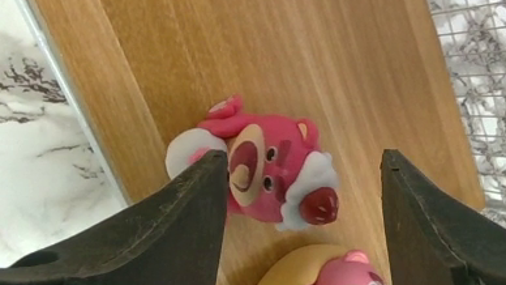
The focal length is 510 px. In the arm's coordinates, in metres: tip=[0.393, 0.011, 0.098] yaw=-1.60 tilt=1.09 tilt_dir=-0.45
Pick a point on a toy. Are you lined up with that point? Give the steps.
Toy: pixel (282, 178)
Where the gripper would land if it went straight down: (268, 160)
Offset right in the picture ≈ 0.004 m
Offset up in the picture ≈ -0.006 m
Picture right, in the arm's axes = (cos(yaw), sin(yaw)) = (cos(-1.60), sin(-1.60)) = (-0.029, -1.000)
Picture up, in the arm's axes = (-sin(yaw), cos(yaw)) = (1.000, -0.029)
Move = offset right × picture right + offset up × picture up = 0.004 × (-0.029, -1.000) + (-0.006) × (1.000, -0.029) = (-0.006, -0.004) m
Goal = tip + move = (0.393, 0.011) + (-0.006, -0.004) = (0.387, 0.007) m
Length of the move = √((-0.006)² + (-0.004)²) = 0.007 m
Lined up (within 0.02 m)? 0.007 < 0.02, so yes
